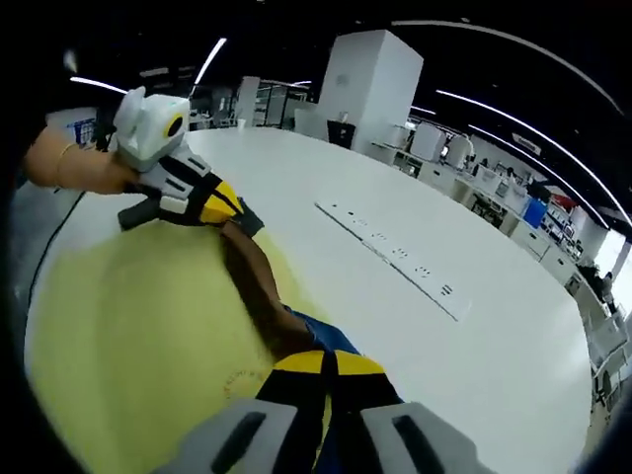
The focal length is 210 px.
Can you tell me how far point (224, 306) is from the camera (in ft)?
0.524

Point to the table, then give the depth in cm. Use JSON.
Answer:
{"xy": [434, 227], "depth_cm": 40.6}

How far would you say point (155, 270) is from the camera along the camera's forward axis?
0.169 m

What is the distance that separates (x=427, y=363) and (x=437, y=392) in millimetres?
31

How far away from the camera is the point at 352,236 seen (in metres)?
0.300

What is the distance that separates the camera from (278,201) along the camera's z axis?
0.348 meters

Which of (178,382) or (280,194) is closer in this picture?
(178,382)

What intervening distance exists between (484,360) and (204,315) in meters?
0.282

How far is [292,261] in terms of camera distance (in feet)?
0.762

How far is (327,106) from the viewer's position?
253.1 centimetres

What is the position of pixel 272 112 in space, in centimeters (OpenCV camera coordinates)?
(-164.1, -434.2, 514.4)

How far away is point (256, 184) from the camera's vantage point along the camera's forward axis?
39.8 centimetres

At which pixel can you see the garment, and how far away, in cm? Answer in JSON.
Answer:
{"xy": [255, 286], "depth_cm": 18.1}

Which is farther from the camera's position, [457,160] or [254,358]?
[457,160]

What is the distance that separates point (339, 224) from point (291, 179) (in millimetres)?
209

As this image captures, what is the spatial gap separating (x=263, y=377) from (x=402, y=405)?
10.1 centimetres

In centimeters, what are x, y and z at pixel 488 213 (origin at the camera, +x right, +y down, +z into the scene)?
(326.3, -80.6, 319.6)

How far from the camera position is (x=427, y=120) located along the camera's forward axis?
16.001 feet

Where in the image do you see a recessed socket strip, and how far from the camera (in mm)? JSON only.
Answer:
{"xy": [395, 252], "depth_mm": 288}

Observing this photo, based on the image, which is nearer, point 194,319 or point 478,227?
point 194,319
